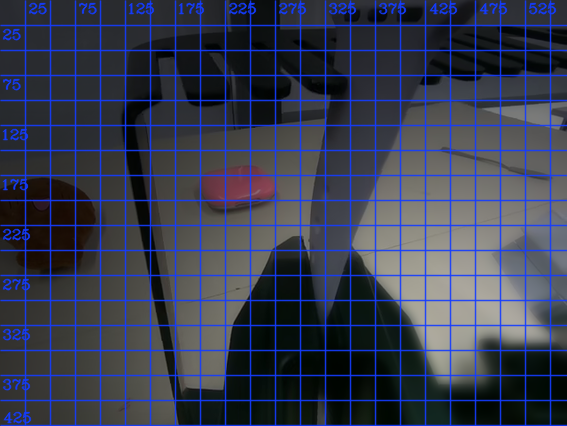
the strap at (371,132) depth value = 5.7 cm.
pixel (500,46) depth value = 8.1 cm.
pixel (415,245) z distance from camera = 32.7 cm.
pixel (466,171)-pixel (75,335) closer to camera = Pixel (75,335).
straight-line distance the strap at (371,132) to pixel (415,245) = 29.5 cm.
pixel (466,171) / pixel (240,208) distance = 30.8 cm.
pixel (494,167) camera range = 47.6 cm.
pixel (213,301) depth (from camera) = 26.4 cm.
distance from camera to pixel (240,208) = 38.3 cm.
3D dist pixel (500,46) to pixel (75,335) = 27.3 cm.
